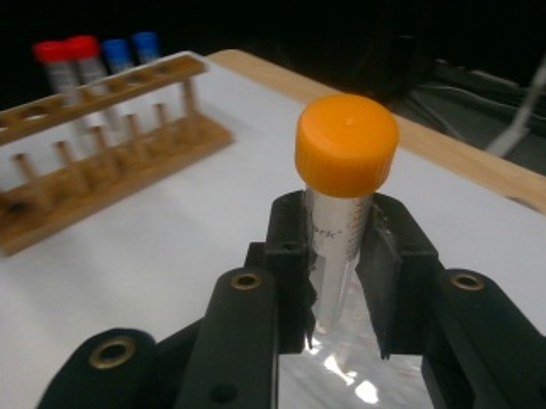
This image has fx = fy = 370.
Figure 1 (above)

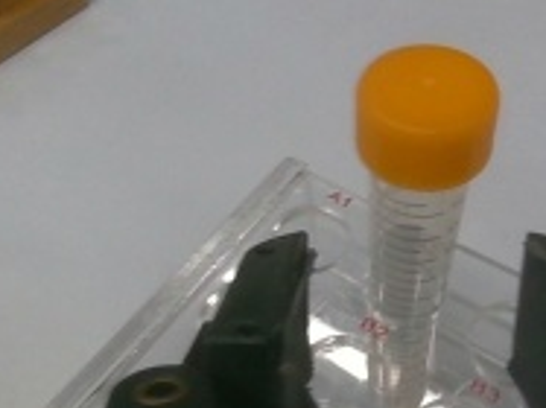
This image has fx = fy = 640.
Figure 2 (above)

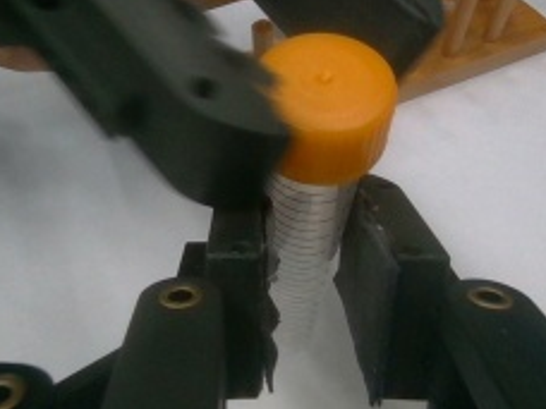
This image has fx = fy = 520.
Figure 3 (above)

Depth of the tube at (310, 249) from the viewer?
That's 9.6 cm.
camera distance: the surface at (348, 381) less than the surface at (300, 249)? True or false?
false
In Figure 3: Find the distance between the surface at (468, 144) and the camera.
Estimated at 28.8 cm.
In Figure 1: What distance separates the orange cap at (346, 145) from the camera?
Approximately 6.0 cm.
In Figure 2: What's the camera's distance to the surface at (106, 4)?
Roughly 33.5 cm from the viewpoint.
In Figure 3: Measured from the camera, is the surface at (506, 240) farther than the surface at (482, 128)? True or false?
false
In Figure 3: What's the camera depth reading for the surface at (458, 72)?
Depth: 30.8 cm.
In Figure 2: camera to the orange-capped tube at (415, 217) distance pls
Estimated at 9.8 cm.
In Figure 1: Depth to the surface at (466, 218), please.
The depth is 33.9 cm.
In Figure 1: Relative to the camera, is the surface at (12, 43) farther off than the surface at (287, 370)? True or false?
true
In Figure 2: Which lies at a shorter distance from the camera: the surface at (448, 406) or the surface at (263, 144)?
Should be the surface at (448, 406).
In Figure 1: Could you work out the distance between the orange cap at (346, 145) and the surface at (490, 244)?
Best guess: 31.6 cm.
